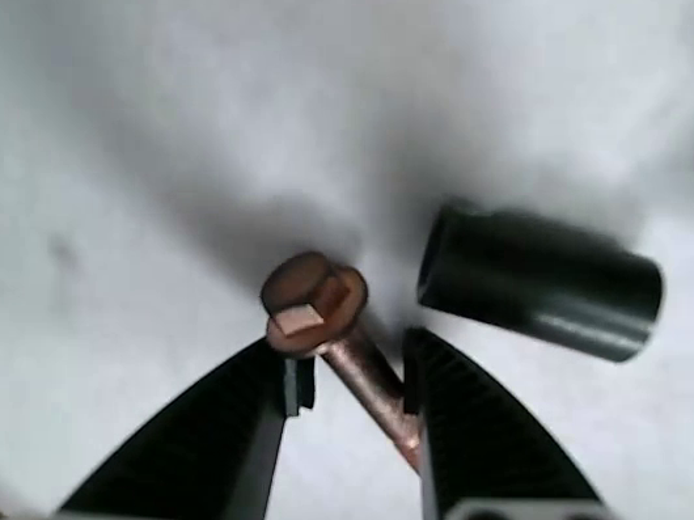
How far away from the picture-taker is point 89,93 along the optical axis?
0.368 feet

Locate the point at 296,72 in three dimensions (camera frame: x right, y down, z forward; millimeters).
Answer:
(-9, -33, 103)

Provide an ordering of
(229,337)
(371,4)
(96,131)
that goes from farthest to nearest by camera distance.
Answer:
(229,337) → (96,131) → (371,4)

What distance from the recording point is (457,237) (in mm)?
109

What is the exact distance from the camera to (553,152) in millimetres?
104

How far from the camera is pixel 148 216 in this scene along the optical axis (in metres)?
0.128

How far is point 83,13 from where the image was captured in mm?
102

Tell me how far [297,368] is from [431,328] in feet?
0.109

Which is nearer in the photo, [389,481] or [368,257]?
[368,257]

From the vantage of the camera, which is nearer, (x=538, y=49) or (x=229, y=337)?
(x=538, y=49)

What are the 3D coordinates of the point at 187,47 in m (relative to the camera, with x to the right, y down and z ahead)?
(-0.028, -0.037, 0.103)

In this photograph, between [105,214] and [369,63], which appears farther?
[105,214]

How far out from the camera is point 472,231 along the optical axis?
109mm

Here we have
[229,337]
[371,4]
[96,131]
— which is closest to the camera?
[371,4]

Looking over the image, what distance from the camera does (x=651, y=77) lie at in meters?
0.094

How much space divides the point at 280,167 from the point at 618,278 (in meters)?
0.066

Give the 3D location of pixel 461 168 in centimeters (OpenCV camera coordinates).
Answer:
(2.1, -1.7, 10.9)

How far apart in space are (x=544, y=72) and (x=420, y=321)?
0.060 meters

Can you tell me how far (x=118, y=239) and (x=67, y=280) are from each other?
0.072ft

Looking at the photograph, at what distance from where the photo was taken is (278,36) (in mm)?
99

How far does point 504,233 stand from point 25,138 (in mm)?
98

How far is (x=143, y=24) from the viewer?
102mm
